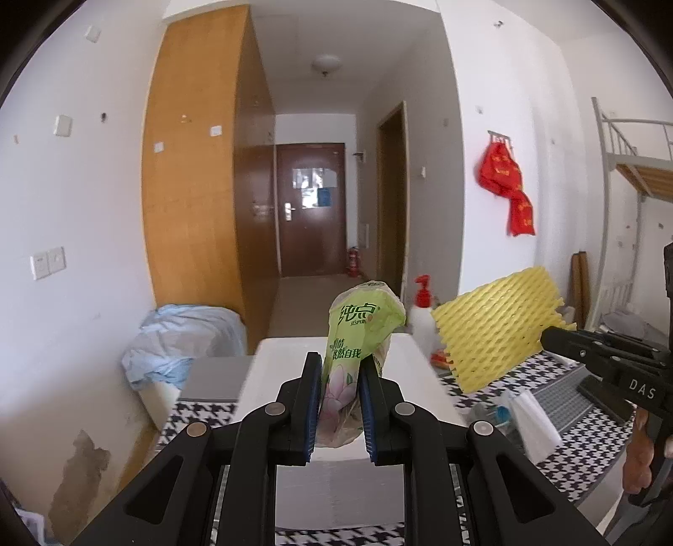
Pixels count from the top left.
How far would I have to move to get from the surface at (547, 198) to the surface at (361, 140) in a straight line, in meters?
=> around 2.63 m
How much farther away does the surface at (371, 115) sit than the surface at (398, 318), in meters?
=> around 2.51 m
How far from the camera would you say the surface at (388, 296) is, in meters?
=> around 0.11 m
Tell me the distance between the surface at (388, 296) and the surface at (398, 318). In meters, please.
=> around 0.01 m
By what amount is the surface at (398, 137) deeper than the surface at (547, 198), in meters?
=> around 0.92 m
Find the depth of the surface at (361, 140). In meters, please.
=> around 3.20 m
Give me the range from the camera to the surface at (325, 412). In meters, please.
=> around 0.10 m
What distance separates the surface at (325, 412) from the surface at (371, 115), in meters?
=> around 3.39 m
